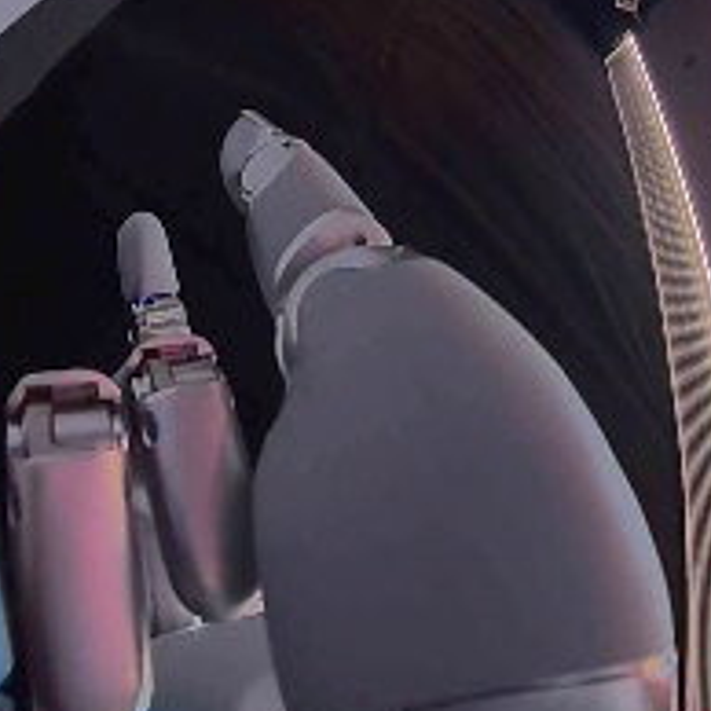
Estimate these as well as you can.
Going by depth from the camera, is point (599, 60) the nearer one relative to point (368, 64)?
No.
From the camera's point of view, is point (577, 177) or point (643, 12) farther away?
Point (643, 12).
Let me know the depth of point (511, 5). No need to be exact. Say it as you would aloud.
One hundred eighty-five centimetres.
